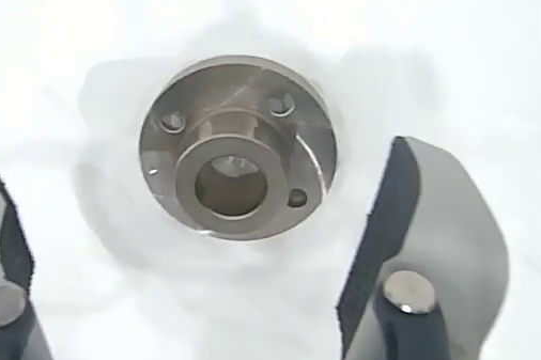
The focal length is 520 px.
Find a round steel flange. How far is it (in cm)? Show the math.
Position in the image: (235, 142)
Edge pixels: (140, 148), (336, 148)
Span in pixels = 336 - 140 = 196 px
Real span: about 5.2 cm
Distance from the camera = focal length * real span / span in pixels = 520 * 5.2 / 196 = 13.8 cm
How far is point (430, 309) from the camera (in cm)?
7.5
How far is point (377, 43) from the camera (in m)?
0.13
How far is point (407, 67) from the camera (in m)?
0.13
